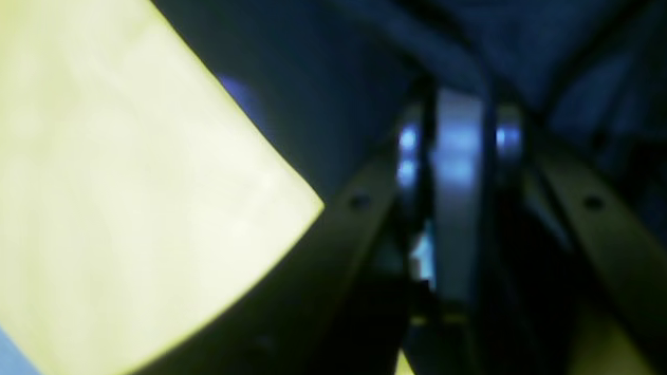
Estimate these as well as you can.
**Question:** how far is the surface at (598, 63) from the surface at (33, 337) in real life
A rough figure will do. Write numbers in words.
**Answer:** Two hundred twenty-nine millimetres.

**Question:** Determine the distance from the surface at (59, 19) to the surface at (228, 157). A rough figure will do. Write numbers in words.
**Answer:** Seventy-six millimetres.

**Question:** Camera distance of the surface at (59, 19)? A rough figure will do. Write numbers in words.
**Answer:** Two hundred twenty-two millimetres.

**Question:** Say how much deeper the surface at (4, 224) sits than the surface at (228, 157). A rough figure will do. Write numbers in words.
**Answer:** Thirty-nine millimetres.

